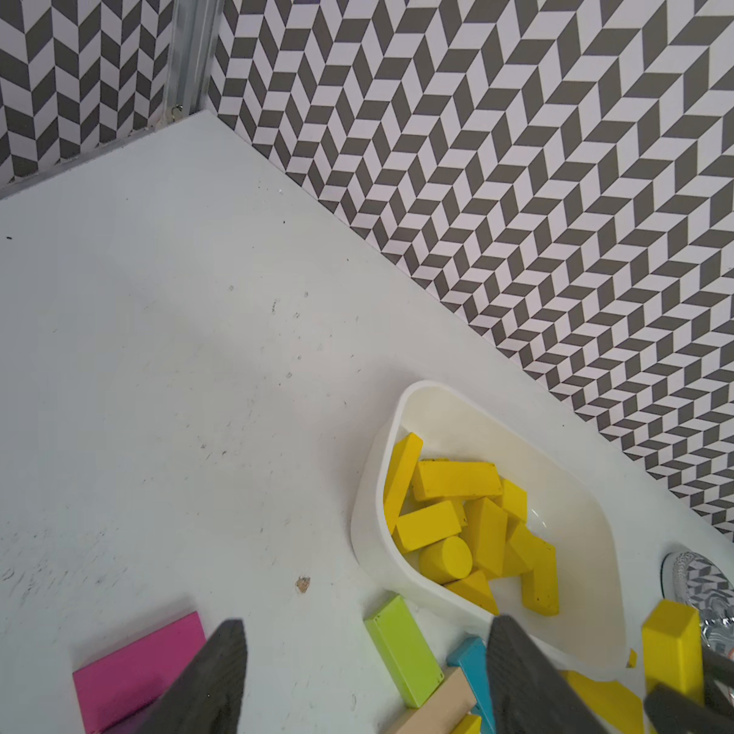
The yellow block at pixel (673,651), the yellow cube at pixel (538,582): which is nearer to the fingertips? the yellow block
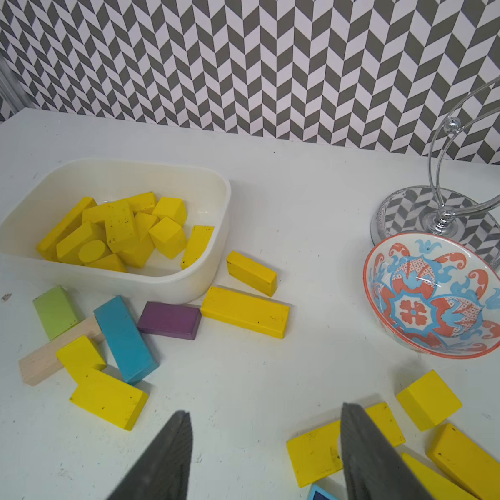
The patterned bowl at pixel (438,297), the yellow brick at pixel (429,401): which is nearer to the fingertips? the yellow brick
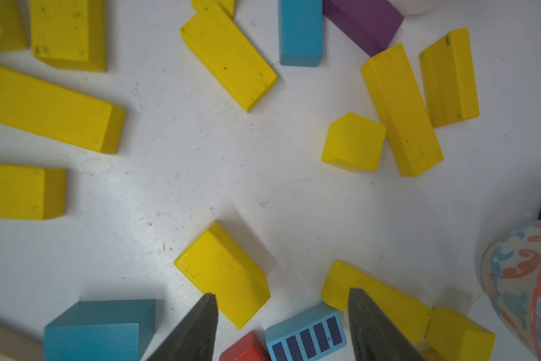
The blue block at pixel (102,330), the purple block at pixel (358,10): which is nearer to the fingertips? the blue block
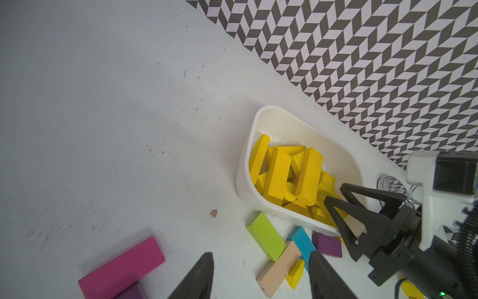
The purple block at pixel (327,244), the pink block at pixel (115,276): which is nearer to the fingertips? the pink block
